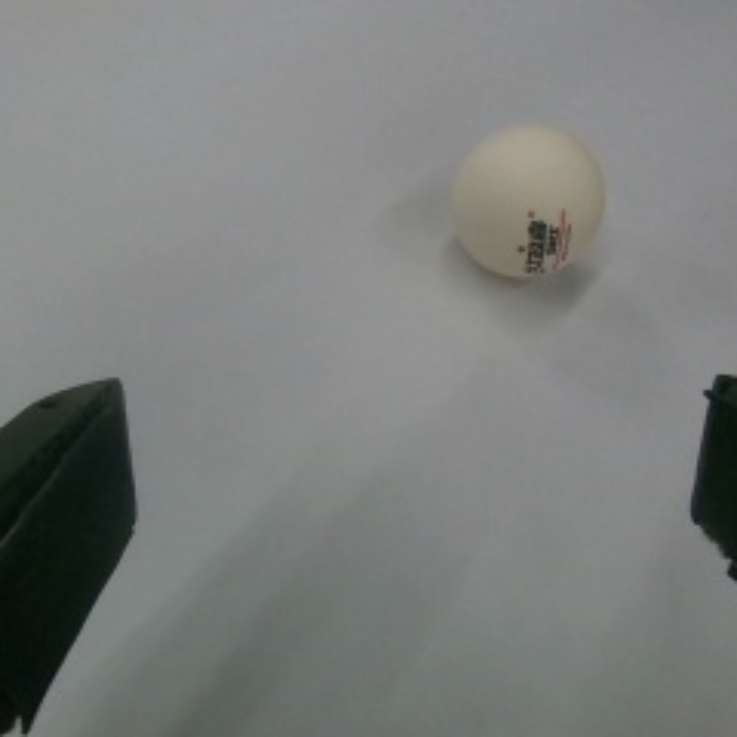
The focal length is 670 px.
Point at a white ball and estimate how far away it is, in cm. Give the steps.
Pixel: (529, 185)
Edge pixels: (452, 202), (603, 202)
Size in pixels = 603 - 452 = 151 px
True size ≈ 3.7 cm
Distance = focal length · true size / size in pixels = 670 · 3.7 / 151 = 16.4 cm
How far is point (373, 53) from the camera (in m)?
0.258
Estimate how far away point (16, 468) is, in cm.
6.4
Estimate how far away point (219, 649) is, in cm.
12.3
